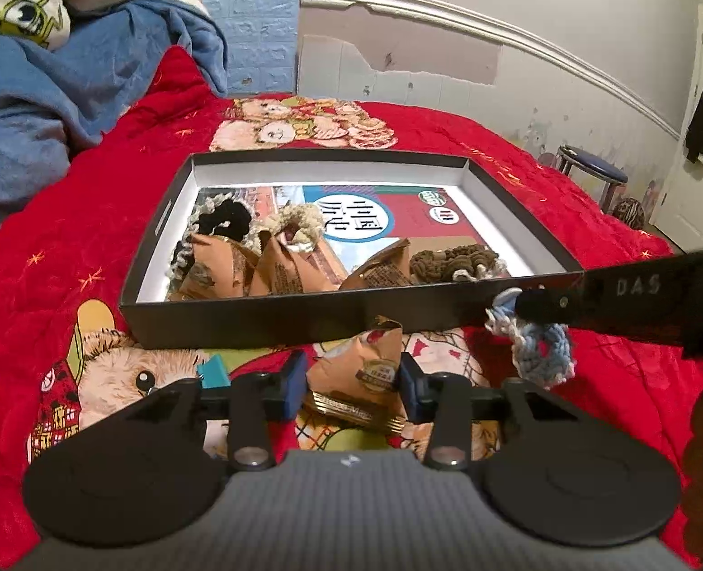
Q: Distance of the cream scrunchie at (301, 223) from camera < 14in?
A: yes
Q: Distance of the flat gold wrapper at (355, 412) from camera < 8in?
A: yes
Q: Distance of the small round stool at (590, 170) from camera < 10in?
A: no
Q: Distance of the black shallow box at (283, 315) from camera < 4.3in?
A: no
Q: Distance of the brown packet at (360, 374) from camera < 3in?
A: no
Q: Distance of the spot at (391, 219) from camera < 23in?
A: yes
